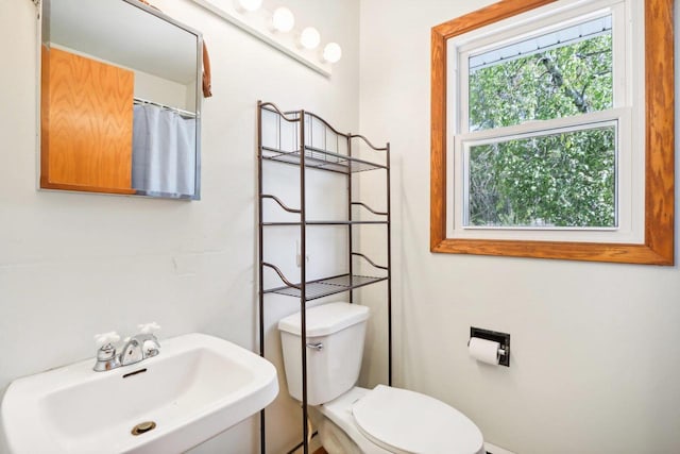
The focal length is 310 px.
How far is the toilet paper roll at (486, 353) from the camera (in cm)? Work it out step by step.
Edges: (468, 343), (501, 350)
Real size ≈ 15.1 cm
Size in pixels = √((501 − 468)² + (350 − 343)²) = 34 px
Depth = focal length × real size ÷ size in pixels = 310 × 15.1 ÷ 34 = 137.7 cm
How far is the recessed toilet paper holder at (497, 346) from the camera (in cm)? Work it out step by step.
Edges: (468, 346), (510, 346)
Real size ≈ 18.8 cm
Size in pixels = 510 − 468 = 42 px
Depth = focal length × real size ÷ size in pixels = 310 × 18.8 ÷ 42 = 138.8 cm
